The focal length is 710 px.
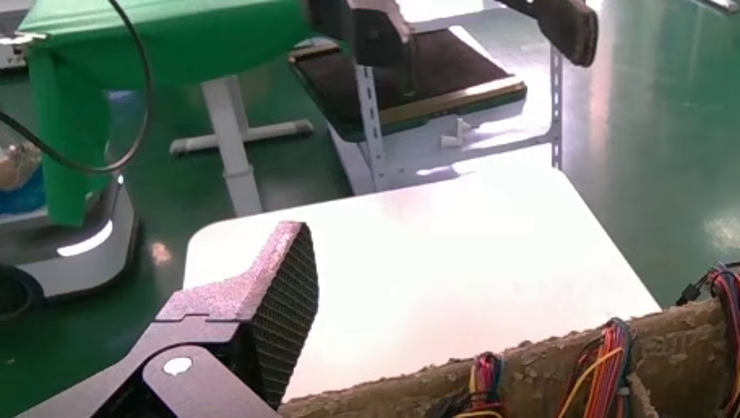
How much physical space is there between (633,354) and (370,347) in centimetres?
42.9

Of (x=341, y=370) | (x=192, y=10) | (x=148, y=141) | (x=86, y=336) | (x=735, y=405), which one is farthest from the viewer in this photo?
(x=148, y=141)

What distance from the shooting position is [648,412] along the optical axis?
1.346ft

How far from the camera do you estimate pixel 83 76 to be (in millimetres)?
1381

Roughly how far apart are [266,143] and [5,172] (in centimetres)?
87.3

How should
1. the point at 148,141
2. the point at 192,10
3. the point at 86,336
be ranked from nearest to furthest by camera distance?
the point at 192,10, the point at 86,336, the point at 148,141

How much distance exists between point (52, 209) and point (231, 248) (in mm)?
501

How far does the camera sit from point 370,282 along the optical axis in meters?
0.93

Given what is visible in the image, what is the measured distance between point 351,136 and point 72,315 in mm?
812

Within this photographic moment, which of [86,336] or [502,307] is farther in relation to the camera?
[86,336]

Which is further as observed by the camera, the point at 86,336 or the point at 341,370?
the point at 86,336

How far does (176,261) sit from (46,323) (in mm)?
322

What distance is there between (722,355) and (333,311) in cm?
52.0

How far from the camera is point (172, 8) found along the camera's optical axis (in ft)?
4.33

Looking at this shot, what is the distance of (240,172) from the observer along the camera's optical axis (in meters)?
1.58

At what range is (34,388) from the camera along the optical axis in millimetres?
1686

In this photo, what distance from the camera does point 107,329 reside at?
1808 millimetres

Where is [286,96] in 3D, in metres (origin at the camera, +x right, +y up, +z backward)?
(-0.299, 0.423, -2.748)

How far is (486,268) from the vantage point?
919 mm

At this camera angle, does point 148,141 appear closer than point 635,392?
No

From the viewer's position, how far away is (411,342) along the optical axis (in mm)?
825

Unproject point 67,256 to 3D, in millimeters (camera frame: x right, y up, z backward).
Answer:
(-703, -114, -1834)

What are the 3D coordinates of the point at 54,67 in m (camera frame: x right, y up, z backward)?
(-0.528, 0.243, -1.317)
